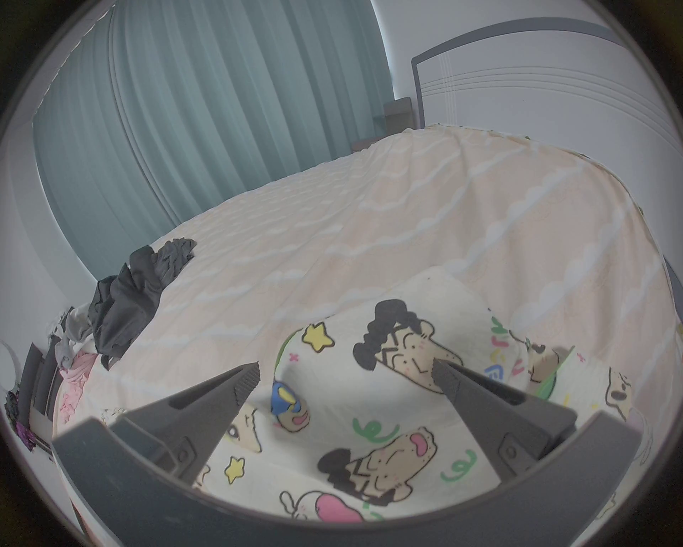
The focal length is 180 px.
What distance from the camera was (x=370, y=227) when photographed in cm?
24.9

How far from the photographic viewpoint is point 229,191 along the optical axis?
42.55 inches

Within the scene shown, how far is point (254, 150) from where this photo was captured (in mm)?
959

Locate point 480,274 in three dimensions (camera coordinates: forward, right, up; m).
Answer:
(0.139, 0.123, 0.000)

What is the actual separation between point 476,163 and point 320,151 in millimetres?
1143

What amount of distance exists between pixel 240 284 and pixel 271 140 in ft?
3.689

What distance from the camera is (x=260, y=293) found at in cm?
22.4

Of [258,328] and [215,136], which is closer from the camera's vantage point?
[258,328]

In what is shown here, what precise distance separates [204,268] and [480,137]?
0.590 metres

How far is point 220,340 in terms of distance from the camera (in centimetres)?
18.3

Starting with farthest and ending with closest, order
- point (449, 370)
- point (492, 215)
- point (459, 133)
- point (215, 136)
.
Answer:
point (215, 136)
point (459, 133)
point (492, 215)
point (449, 370)

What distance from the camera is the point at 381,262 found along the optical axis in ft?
0.663

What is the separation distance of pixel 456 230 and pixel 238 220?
0.574 metres

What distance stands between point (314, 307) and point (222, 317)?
13.1 centimetres

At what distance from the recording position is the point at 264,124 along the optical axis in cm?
87.2

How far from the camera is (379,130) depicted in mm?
1069

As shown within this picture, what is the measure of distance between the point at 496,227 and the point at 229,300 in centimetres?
33.0

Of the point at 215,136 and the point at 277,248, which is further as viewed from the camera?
the point at 215,136

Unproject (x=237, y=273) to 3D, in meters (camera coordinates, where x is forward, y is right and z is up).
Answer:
(0.280, -0.172, 0.000)

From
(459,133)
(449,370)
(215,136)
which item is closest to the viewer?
(449,370)

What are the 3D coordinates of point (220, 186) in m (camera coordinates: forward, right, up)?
(1.039, -0.825, 0.596)

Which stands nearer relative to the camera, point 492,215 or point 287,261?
point 492,215

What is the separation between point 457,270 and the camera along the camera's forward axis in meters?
0.156
